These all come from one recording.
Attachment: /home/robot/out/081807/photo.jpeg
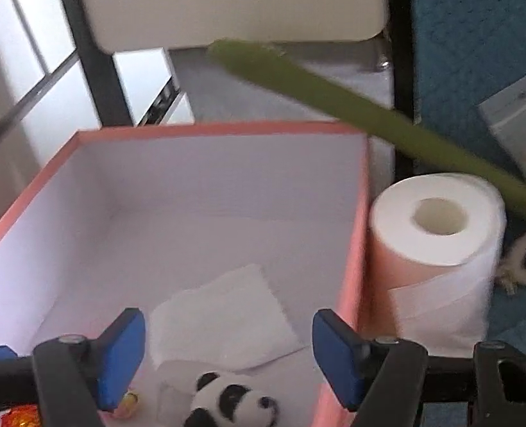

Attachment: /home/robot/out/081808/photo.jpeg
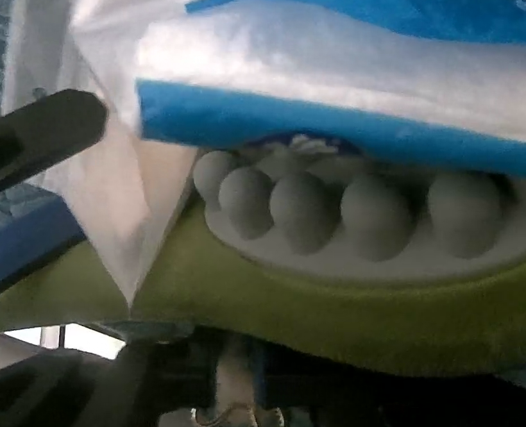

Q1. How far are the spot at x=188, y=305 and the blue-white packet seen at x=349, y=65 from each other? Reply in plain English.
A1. That's roughly 6.2cm.

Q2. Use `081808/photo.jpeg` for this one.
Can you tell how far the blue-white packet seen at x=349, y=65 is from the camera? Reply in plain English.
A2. Estimated at 6.0cm.

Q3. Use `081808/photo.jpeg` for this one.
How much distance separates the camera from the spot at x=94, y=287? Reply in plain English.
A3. I'd say 12.4cm.

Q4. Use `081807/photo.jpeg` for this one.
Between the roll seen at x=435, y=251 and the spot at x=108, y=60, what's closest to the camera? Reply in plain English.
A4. Should be the roll seen at x=435, y=251.

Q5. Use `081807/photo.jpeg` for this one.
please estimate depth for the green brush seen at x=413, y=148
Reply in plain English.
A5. It's about 35.7cm away.

